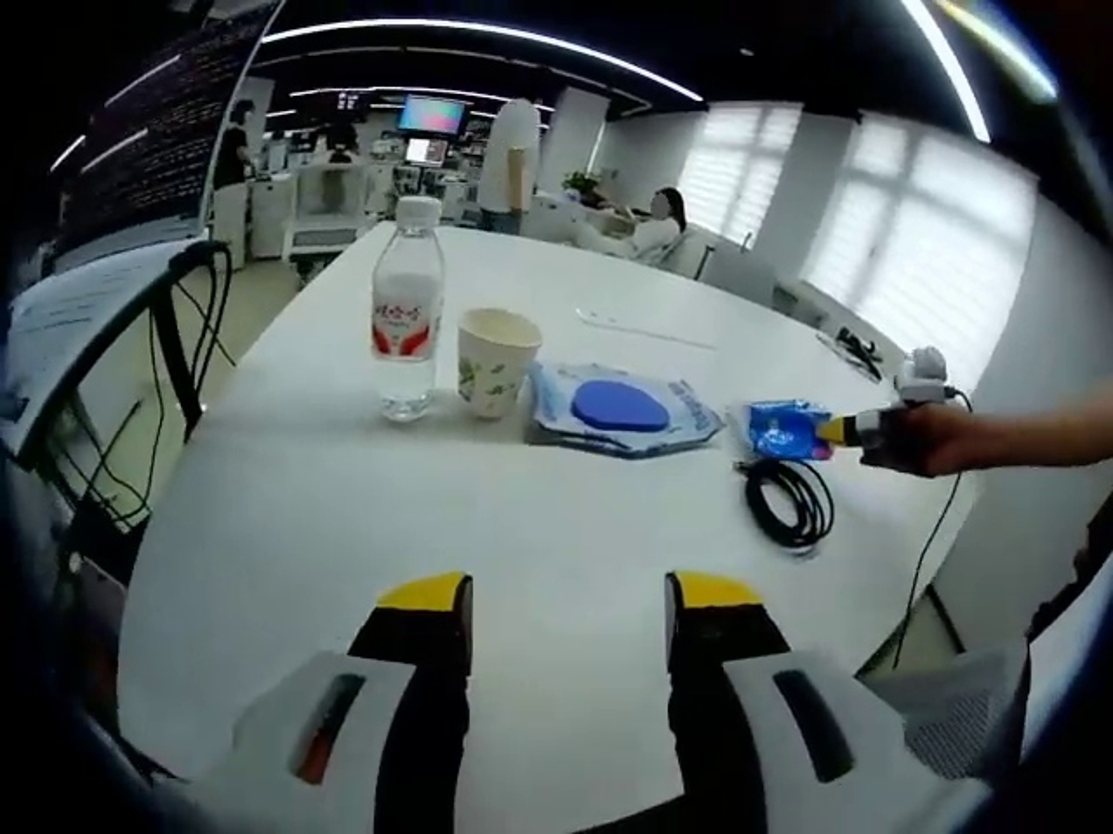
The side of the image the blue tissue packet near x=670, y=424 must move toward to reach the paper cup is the left.
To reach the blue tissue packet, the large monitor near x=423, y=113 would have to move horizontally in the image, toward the right.
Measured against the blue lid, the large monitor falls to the left in the image.
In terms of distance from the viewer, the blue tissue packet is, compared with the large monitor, closer.
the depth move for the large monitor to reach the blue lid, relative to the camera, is closer
